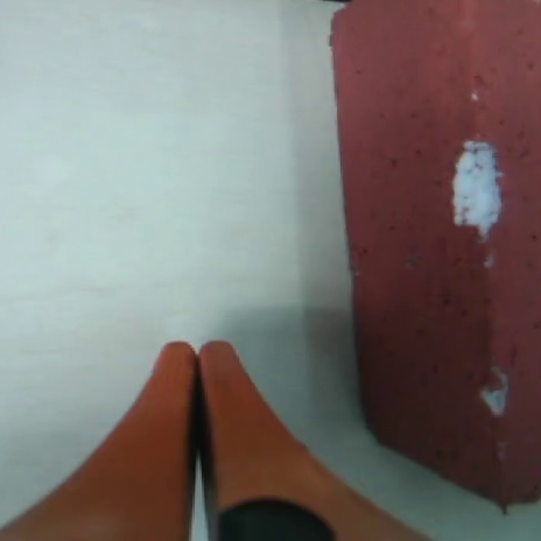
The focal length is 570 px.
Input: From the tips of the fingers, how far forward along the approach axis is the brick at (447,65)?
Output: 2.0 centimetres
Input: The brick at (447,65): how far above or below the gripper axis, as the wrist camera sees it?
Output: 6.3 centimetres up
Input: How far do I need to slide sideways to line up with the brick at (447,65)?
Output: 5.0 centimetres right
